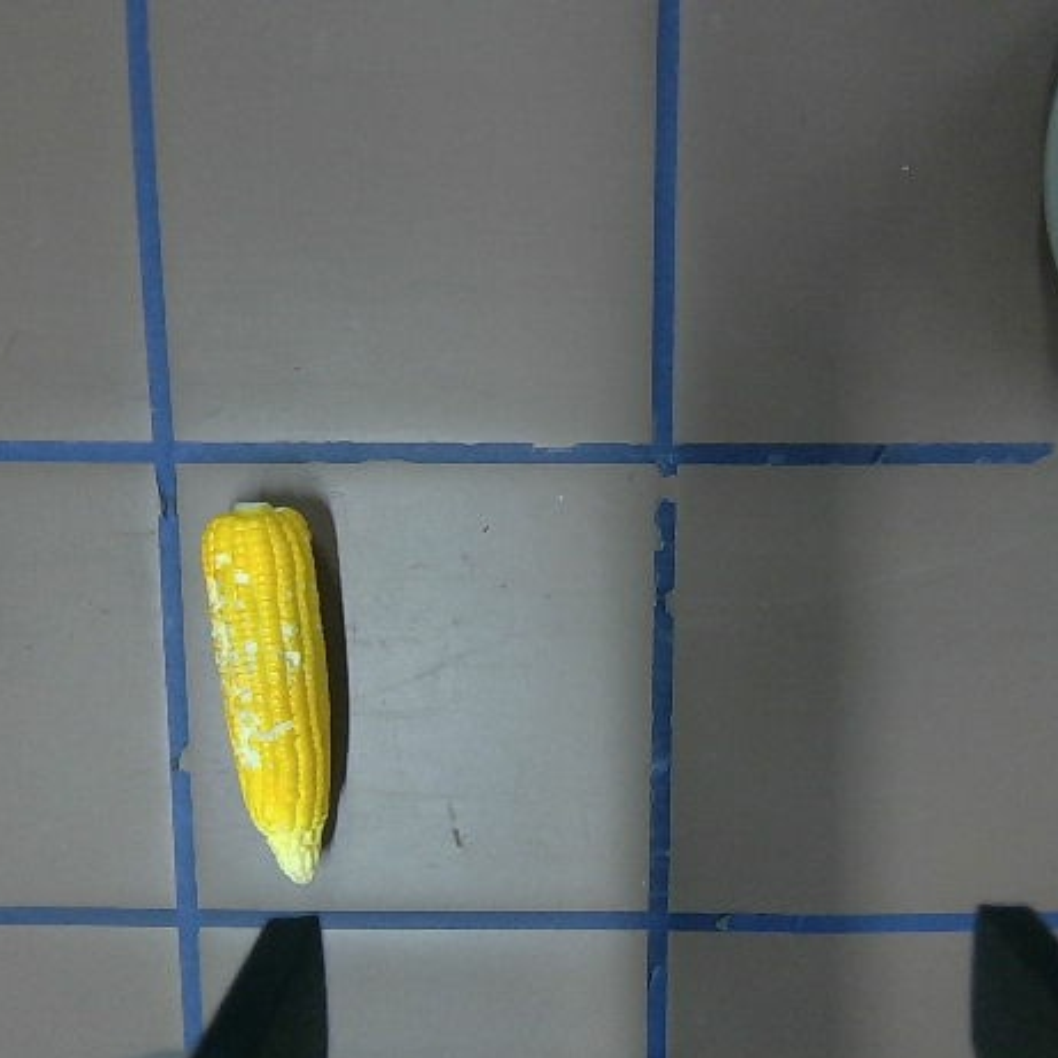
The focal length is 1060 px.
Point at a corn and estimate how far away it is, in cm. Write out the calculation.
Location: (267, 691)
Edge pixels: (252, 502), (296, 883)
Size in pixels = sqrt((296 - 252)^2 + (883 - 502)^2) = 384 px
Real size ≈ 18.4 cm
Depth = focal length * real size / size in pixels = 1060 * 18.4 / 384 = 50.8 cm
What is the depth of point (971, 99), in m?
0.480
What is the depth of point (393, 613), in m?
0.520
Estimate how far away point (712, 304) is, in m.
0.494
